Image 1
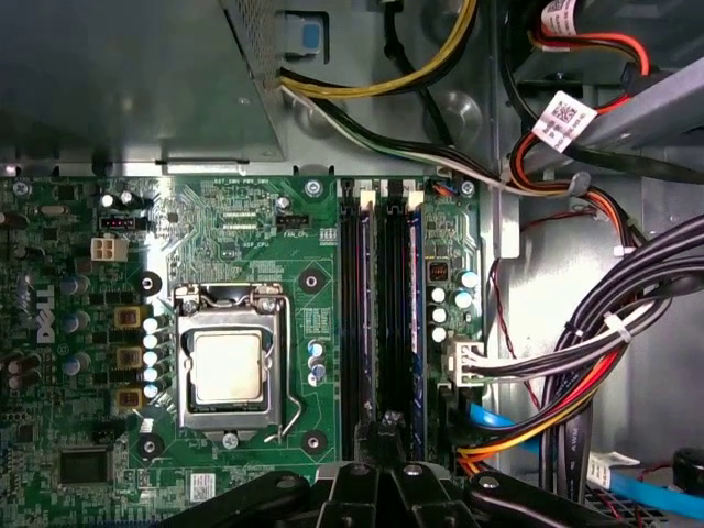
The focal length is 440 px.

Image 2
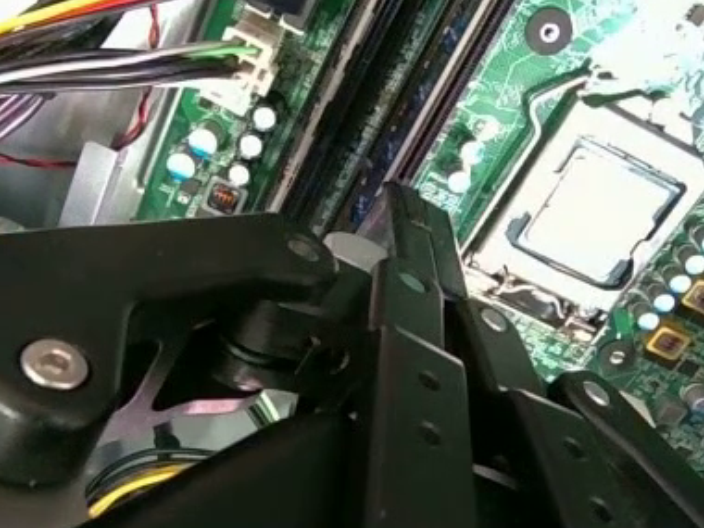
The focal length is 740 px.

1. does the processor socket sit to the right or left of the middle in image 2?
right
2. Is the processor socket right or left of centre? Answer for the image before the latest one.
left
